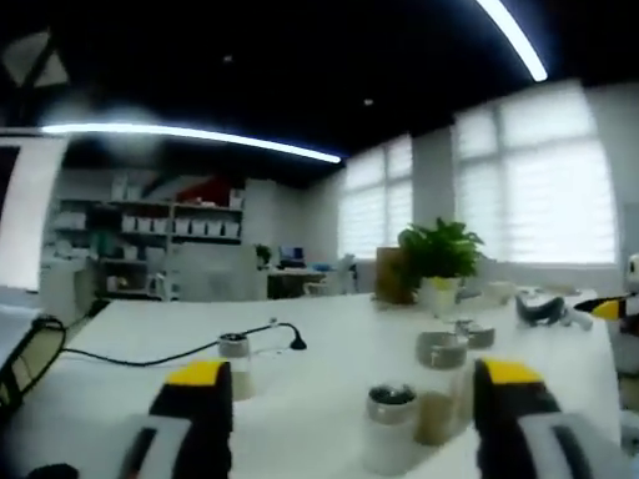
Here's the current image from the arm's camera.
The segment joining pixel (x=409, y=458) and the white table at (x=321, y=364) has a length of 284 mm.
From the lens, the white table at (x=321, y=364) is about 451 mm away.
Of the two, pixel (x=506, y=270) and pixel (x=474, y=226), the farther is pixel (x=474, y=226).
